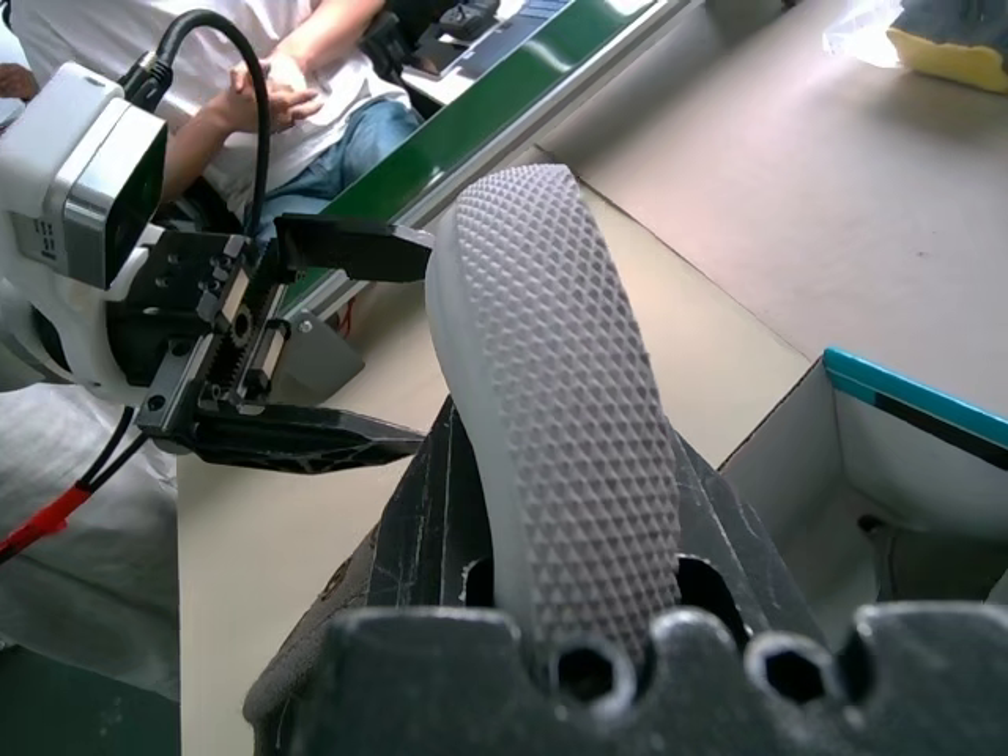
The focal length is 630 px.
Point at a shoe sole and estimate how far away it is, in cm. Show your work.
Location: (567, 410)
Opposite edges: (470, 440), (658, 395)
Apparent size = sqrt((658 - 470)**2 + (440 - 395)**2) = 193 px
Actual size ~ 2.1 cm
Distance = focal length * actual size / apparent size = 630 * 2.1 / 193 = 6.9 cm
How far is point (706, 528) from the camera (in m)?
0.069
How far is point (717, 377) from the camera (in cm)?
30.7
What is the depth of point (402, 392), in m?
0.392
